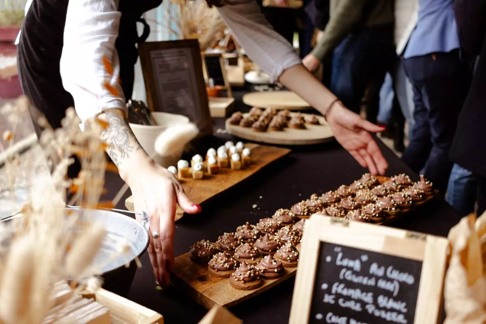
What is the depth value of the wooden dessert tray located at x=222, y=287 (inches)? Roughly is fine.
Approx. 49 in
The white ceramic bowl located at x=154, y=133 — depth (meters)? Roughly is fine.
Approx. 1.64 m
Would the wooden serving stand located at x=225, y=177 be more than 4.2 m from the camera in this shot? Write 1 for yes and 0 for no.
0
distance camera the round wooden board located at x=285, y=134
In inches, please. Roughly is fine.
Approx. 81 in
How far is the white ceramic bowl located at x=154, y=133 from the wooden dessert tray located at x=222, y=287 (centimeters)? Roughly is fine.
Approx. 53 cm
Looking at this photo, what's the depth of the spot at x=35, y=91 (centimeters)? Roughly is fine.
Approx. 164 cm
